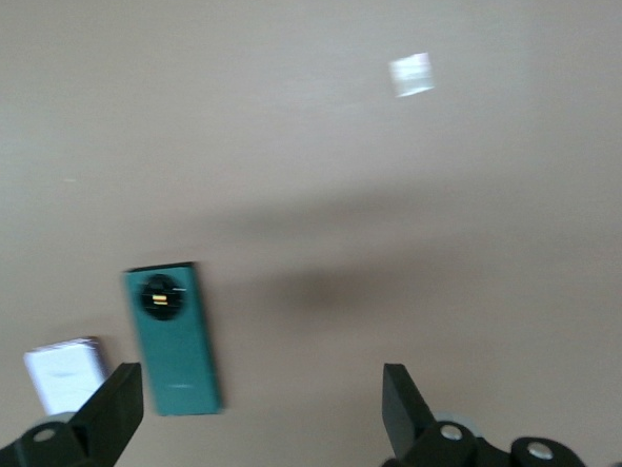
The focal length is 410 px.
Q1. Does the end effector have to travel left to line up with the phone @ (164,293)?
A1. Yes.

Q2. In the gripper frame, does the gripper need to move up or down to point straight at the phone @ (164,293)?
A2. Move down.

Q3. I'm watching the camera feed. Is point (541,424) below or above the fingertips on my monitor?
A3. Point (541,424) appears below the fingertips in the image.

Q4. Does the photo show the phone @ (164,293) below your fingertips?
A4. No.

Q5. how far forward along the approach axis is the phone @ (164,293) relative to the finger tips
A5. About 21.7 cm, forward only.

